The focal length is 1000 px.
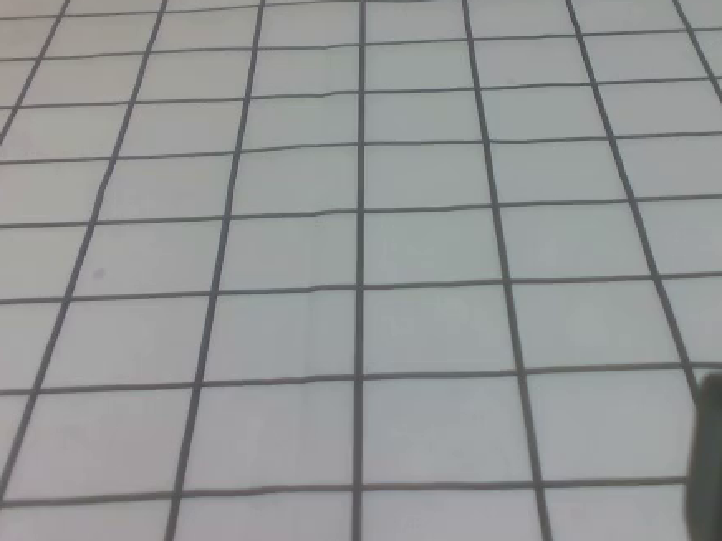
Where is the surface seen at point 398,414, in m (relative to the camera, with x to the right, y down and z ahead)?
(0.011, 0.041, 0.284)

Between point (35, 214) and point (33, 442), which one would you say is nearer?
point (33, 442)

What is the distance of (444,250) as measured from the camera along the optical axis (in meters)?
0.336

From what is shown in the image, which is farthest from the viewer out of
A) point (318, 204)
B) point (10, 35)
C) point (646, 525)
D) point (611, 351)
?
point (10, 35)

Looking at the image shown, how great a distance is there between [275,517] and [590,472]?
3.28 inches

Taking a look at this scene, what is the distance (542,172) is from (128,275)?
15.1cm

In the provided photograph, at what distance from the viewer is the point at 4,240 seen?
1.165 feet

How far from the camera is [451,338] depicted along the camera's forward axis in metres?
0.305

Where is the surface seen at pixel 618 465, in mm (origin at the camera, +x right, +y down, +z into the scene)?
(68, 52, 266)

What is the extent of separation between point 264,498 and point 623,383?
0.107m

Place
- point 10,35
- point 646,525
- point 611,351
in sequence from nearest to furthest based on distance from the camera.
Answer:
1. point 646,525
2. point 611,351
3. point 10,35

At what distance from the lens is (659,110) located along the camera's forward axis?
15.33 inches

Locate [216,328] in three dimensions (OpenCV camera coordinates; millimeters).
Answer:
(-45, 18, 315)

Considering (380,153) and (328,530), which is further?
(380,153)

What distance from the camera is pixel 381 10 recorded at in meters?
0.465

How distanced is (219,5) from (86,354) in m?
0.227

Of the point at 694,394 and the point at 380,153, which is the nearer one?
the point at 694,394

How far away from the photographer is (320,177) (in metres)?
0.371

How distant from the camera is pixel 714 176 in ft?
1.167

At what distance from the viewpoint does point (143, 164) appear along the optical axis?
1.262 feet

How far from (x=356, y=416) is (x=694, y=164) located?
0.165 m

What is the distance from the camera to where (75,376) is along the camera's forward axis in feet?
0.996

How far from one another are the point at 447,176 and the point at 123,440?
153 mm
